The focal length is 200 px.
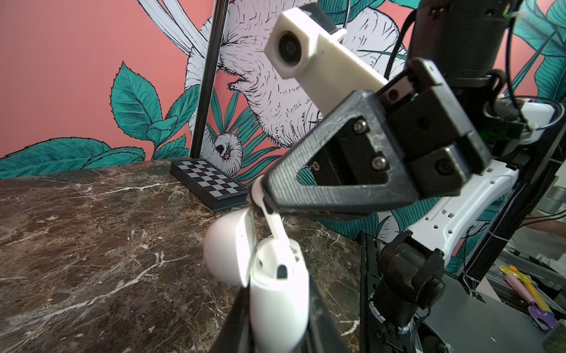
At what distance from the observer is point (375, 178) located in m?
0.108

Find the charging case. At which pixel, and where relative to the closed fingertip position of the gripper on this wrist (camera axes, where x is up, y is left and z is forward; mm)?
(277,293), offset (15, -1, -33)

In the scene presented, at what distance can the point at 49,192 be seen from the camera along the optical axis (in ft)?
1.303

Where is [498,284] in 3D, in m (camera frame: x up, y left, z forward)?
(-0.322, -0.665, 0.595)

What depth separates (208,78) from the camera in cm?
79.7

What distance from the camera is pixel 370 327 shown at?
0.331 m

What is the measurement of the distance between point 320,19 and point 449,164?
0.390 feet

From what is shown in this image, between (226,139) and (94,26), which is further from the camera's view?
(226,139)

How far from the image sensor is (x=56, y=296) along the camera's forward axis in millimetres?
246

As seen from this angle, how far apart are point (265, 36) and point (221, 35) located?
0.189 m

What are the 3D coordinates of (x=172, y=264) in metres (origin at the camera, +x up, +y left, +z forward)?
(-0.150, 0.178, 0.339)

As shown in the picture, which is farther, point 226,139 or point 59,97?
point 226,139

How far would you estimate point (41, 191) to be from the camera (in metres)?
0.393

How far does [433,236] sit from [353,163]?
0.307 meters

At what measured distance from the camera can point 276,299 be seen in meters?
0.061

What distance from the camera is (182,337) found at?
0.248 metres

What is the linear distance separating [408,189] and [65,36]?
69.0 cm

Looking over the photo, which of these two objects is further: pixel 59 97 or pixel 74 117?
pixel 74 117
